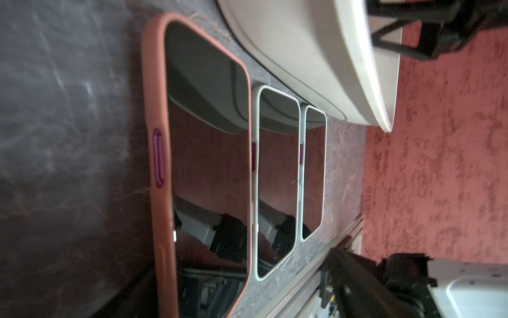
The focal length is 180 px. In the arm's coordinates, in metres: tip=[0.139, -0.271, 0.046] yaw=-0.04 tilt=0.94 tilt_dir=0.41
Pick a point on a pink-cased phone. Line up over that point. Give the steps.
Pink-cased phone: pixel (154, 31)
Going straight down, the gripper lands at: (226, 244)
Error right in the picture ≈ -0.034 m
Error up in the picture ≈ 0.101 m
Picture right, in the arm's axes = (cos(yaw), sin(yaw)) = (cos(-0.04), sin(-0.04)) = (0.999, -0.040)
Picture up, in the arm's axes = (-sin(yaw), cos(yaw)) = (0.040, 0.999)
Move = error right * picture right + error up * picture up = -0.034 * (0.999, -0.040) + 0.101 * (0.040, 0.999) = (-0.030, 0.102) m
New position = tip + move = (0.139, -0.271) + (-0.030, 0.102) = (0.109, -0.169) m
Distance to move = sqrt((-0.030)^2 + 0.102^2) = 0.106 m
Lined up before moving (within 0.02 m)? 0.106 >= 0.02, so no
